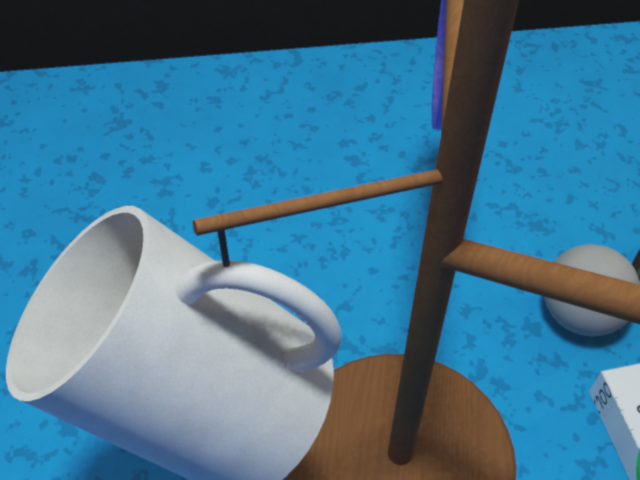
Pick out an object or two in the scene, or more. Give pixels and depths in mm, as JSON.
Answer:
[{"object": "mug", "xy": [176, 352], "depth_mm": 276}]

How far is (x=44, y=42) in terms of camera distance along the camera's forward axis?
0.979 m

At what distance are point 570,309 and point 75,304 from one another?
0.324m

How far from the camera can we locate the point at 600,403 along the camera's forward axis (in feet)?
1.669

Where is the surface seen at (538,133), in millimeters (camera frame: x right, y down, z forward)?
(187, -91, 672)

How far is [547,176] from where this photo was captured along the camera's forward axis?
642 millimetres

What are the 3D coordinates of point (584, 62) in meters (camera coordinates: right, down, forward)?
(0.245, -0.165, 0.729)

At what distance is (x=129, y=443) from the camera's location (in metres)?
0.294

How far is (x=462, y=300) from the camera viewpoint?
568mm

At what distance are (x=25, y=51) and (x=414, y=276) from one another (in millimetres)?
653

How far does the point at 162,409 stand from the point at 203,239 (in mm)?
329

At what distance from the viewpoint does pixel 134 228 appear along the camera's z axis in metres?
0.319

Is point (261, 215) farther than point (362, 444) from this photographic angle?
No

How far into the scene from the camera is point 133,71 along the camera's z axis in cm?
72.2

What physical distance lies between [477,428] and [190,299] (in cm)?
27.6

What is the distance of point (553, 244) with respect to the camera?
0.599 m

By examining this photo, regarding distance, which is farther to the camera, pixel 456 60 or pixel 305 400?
pixel 305 400

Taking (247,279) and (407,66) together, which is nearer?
(247,279)
